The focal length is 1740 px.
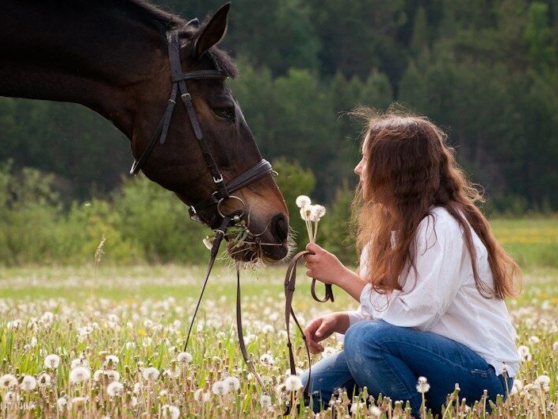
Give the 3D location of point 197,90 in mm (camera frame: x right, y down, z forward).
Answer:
(-442, -649, 9450)

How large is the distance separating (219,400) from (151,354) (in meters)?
2.70

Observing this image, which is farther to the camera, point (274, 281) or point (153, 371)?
point (274, 281)

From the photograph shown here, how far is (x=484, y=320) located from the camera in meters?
8.38

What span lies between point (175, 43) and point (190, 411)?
261 cm

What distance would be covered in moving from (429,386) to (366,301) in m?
0.83

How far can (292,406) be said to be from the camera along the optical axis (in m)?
8.01

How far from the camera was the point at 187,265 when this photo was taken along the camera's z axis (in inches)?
2026

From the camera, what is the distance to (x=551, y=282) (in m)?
38.8

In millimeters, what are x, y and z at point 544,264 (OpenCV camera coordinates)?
(9116, 1888, 59605)

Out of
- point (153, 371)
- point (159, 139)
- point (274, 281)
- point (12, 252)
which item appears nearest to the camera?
point (153, 371)

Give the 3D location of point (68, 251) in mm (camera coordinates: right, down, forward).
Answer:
(-6347, 1279, 52384)

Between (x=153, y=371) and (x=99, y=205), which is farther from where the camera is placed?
(x=99, y=205)

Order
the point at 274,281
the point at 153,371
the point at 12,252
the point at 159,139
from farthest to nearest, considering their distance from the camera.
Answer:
the point at 12,252
the point at 274,281
the point at 159,139
the point at 153,371

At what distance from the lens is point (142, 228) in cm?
5417

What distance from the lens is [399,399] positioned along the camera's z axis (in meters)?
8.22

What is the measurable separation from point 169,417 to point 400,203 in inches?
71.1

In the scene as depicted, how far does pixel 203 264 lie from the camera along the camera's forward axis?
172 feet

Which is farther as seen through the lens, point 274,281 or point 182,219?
point 182,219

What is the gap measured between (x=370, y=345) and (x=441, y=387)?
0.42m

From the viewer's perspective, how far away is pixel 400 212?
852 centimetres

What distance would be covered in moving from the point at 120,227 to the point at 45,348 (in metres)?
44.8

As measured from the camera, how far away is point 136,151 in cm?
953
